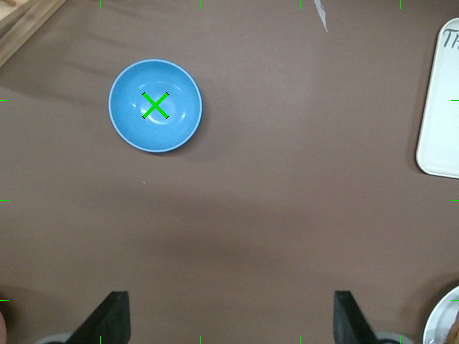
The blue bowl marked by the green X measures 135 mm across.
